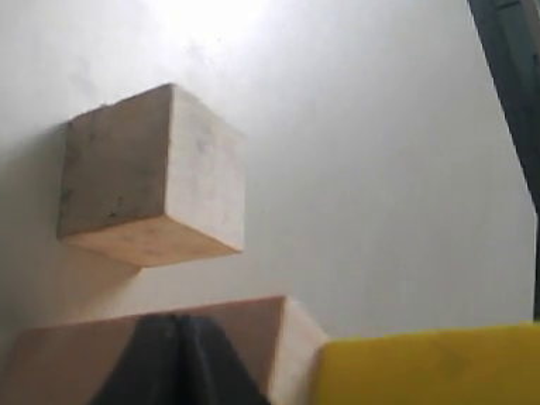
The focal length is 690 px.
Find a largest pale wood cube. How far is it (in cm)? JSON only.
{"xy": [154, 162], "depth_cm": 18.6}
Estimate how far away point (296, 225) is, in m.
0.32
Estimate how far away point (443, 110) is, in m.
0.58
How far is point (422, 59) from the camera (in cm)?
56.2
